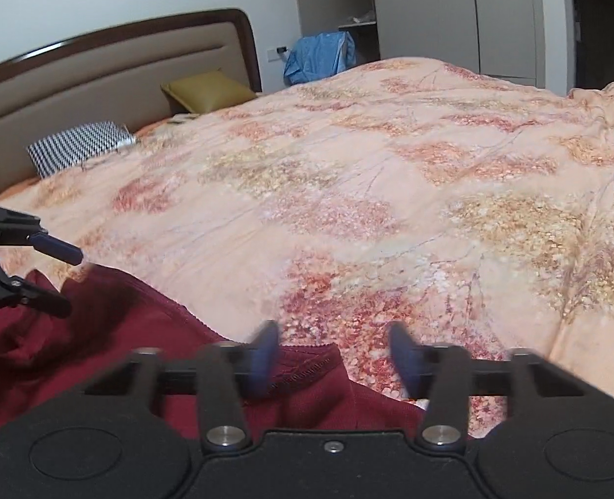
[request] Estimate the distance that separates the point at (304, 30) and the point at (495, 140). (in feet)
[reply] roughly 8.3 feet
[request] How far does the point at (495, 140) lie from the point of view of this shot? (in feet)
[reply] roughly 1.9 feet
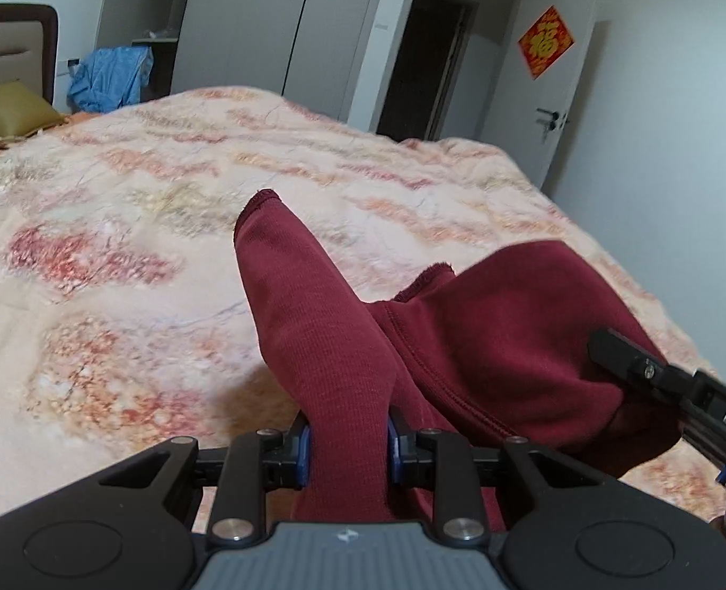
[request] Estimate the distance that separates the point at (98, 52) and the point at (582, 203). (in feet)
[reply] roughly 10.3 feet
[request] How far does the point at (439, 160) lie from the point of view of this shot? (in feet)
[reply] roughly 4.3 feet
